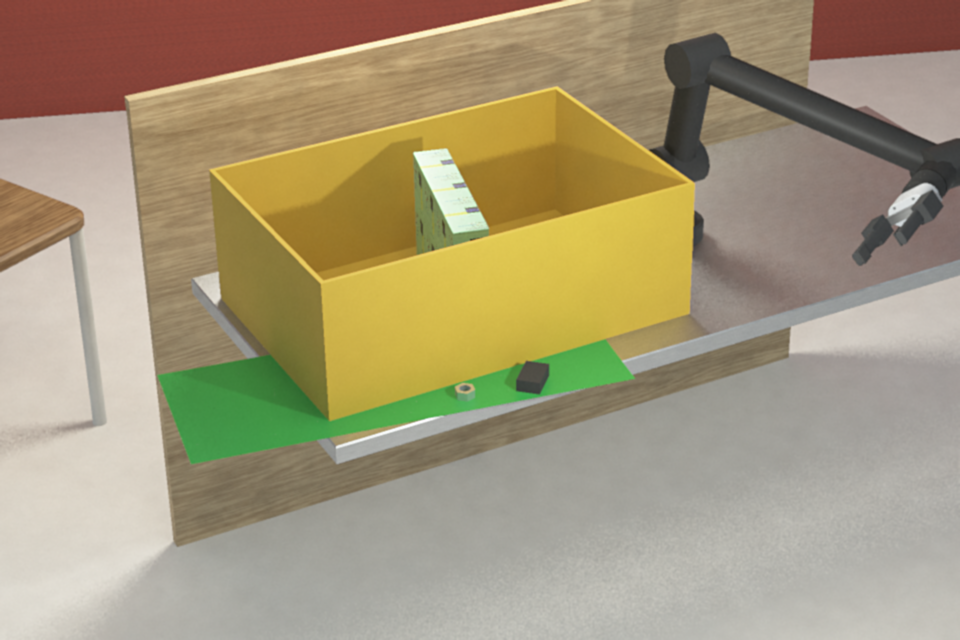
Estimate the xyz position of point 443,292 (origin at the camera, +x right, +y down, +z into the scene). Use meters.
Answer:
(-0.051, -0.038, 2.932)

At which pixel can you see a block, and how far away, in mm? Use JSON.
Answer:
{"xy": [532, 377], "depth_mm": 2990}

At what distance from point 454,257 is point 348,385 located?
0.232 m

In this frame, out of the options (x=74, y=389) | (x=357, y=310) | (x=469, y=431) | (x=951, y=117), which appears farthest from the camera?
(x=951, y=117)

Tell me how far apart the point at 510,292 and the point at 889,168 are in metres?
0.919

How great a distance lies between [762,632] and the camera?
3533 mm

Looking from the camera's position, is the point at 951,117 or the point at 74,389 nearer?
the point at 74,389

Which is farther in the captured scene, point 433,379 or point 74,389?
point 74,389

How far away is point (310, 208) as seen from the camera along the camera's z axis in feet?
10.629

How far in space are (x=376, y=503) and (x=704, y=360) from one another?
0.755 m

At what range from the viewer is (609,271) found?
3.063 metres

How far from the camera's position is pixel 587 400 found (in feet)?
13.389

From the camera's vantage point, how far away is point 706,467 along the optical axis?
12.984ft

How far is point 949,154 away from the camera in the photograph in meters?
3.121

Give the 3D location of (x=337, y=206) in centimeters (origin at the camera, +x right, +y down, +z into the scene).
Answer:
(-22.1, -17.6, 326.2)

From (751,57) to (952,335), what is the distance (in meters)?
0.847

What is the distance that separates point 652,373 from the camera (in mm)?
4132

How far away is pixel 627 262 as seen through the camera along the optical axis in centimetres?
307.2
